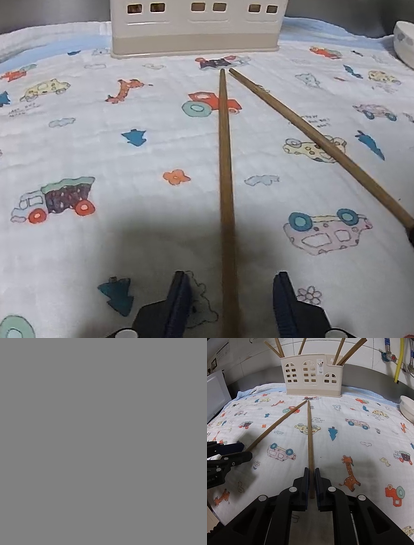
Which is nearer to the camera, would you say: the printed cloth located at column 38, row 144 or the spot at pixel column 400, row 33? the printed cloth located at column 38, row 144
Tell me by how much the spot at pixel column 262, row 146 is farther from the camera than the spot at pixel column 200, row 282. roughly 69 mm
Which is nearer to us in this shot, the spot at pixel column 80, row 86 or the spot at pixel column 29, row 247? the spot at pixel column 29, row 247
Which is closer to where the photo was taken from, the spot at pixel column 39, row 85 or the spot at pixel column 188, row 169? the spot at pixel column 188, row 169
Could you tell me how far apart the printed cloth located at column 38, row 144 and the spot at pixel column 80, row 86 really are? roughly 78 mm
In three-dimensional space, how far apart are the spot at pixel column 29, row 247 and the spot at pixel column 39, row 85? roughly 177 mm
